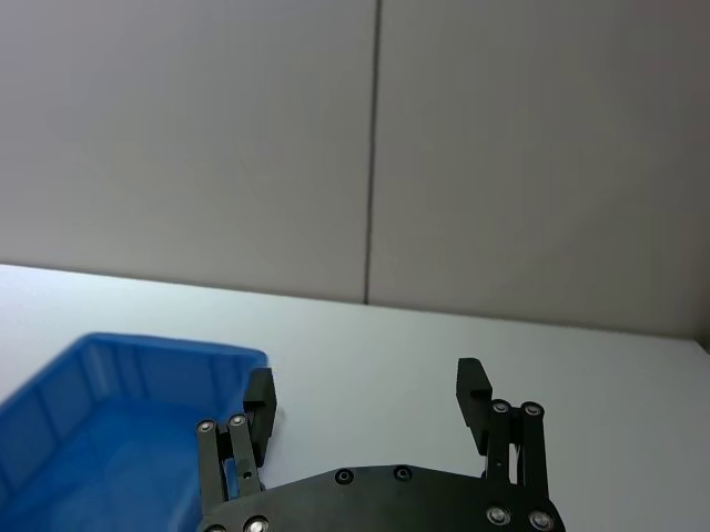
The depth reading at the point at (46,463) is 35.2 centimeters.
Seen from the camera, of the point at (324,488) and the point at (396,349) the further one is the point at (396,349).
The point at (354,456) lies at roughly 37.7 centimeters from the camera.
